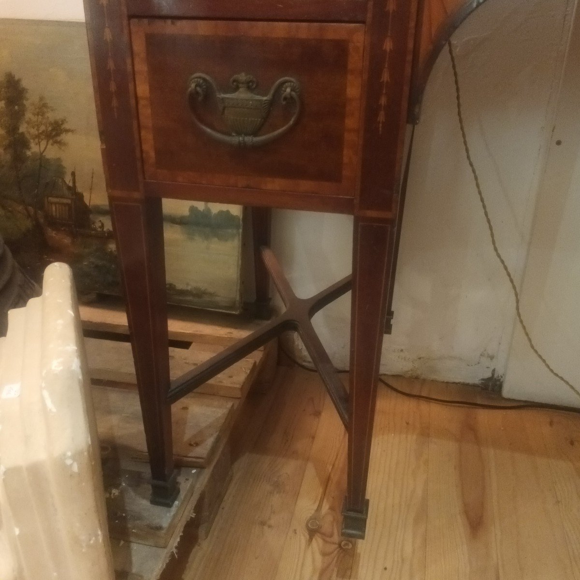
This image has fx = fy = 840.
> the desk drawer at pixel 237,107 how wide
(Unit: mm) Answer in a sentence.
I'd estimate 252 millimeters.
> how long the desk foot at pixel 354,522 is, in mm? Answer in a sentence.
My estimate is 57 millimeters.
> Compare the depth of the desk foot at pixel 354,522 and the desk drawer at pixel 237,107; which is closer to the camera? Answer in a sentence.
The desk drawer is the nearer one.
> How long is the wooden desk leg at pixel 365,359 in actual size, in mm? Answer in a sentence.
I'd put the wooden desk leg at pixel 365,359 at 389 millimeters.
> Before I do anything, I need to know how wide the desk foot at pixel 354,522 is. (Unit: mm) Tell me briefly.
34 millimeters or so.
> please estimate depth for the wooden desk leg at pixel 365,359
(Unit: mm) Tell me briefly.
1053 millimeters.
